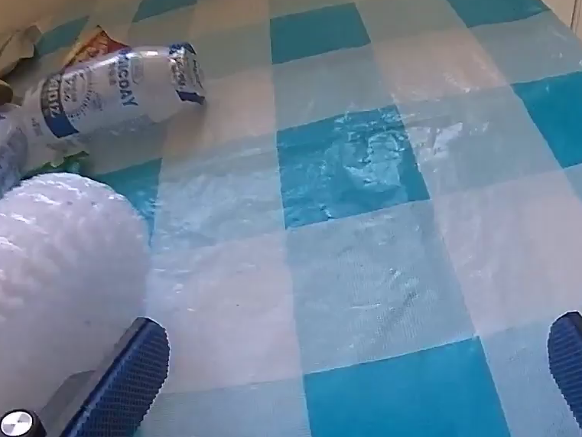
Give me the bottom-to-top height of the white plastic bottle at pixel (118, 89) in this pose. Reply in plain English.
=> The white plastic bottle at pixel (118, 89) rises 3.9 centimeters from the work surface.
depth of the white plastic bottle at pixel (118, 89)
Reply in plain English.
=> The z-distance from the camera to the white plastic bottle at pixel (118, 89) is 19.2 centimeters.
